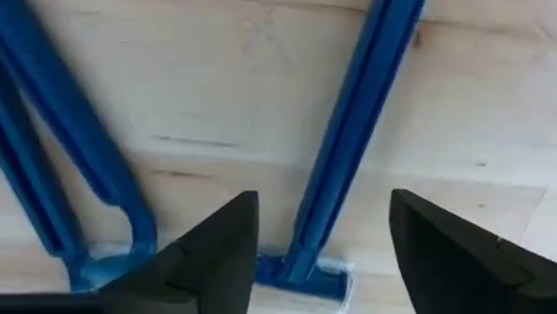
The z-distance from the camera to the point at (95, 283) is 14.1 centimeters.
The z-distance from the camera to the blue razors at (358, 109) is 9.3 centimeters.
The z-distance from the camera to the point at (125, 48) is 9.9 centimeters.
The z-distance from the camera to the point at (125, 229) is 13.7 centimeters.
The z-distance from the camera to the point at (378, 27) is 8.3 centimeters.
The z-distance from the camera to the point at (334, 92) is 10.2 centimeters.
